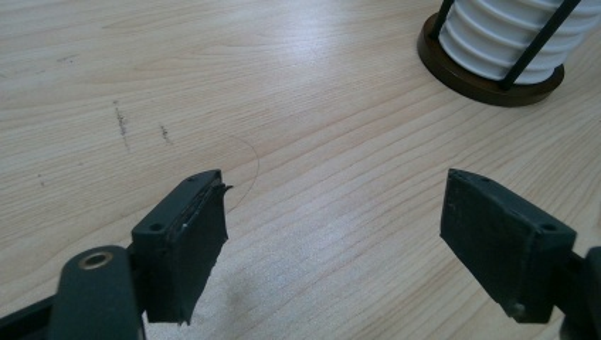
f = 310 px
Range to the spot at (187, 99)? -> 19.5 cm
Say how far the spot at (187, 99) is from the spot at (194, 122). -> 2.0 cm
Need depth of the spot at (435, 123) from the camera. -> 20.1 cm
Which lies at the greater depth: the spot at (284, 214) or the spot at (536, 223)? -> the spot at (284, 214)
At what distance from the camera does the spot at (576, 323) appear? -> 6.1 cm
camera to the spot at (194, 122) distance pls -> 18.6 cm
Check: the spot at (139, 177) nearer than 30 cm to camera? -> yes
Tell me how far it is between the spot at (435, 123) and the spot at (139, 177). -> 18.2 cm
